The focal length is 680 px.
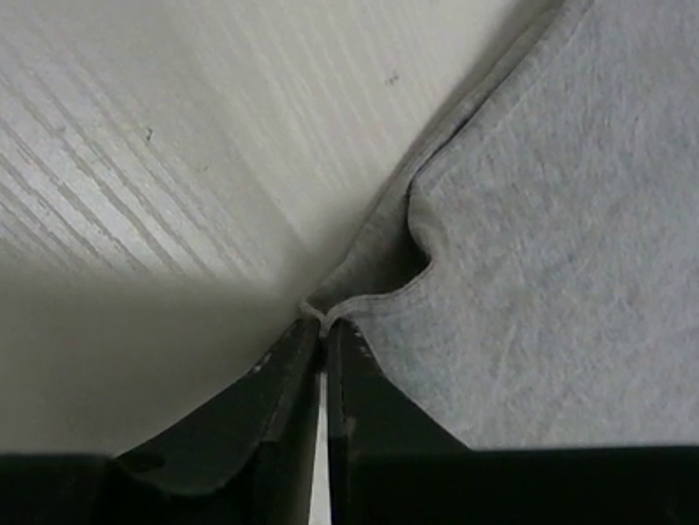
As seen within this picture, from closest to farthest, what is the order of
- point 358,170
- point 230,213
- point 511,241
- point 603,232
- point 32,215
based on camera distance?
point 32,215 → point 230,213 → point 358,170 → point 511,241 → point 603,232

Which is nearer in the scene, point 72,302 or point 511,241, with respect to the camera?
point 72,302

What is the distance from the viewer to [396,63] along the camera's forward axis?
15.7cm

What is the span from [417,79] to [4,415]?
0.113 metres

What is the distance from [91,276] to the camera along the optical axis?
0.117 meters

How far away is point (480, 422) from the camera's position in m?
0.211

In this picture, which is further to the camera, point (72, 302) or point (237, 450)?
point (72, 302)

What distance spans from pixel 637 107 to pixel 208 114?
0.171 meters

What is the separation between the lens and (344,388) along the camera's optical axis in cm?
10.0

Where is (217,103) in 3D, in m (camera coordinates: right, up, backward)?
(-0.025, 0.030, -0.126)

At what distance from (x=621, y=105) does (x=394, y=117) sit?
109 mm

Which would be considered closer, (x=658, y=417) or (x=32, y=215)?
(x=32, y=215)

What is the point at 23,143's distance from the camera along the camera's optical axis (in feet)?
0.342

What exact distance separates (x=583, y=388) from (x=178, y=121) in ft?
0.640

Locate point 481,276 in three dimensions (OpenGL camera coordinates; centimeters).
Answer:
(3.8, -0.4, -19.6)

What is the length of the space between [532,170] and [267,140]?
95 mm

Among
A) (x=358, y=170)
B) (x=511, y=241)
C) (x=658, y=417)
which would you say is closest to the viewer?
(x=358, y=170)

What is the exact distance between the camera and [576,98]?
208mm

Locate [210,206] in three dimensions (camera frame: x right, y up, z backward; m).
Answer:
(-0.027, 0.011, -0.130)

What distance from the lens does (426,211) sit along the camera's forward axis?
0.171 meters

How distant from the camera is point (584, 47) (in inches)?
8.11

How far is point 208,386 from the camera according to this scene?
13.9 cm

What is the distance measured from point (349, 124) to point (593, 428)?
184mm
